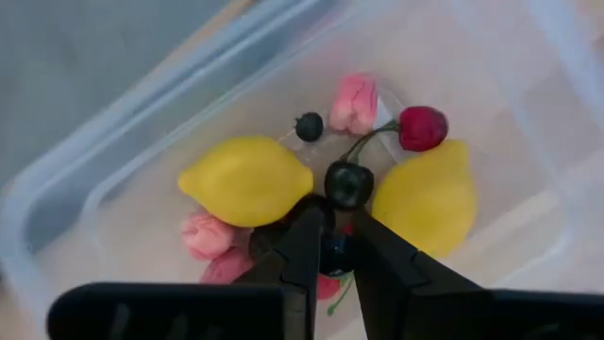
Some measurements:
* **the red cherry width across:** 2.3cm
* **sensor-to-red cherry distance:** 14.8cm
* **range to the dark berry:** 15.3cm
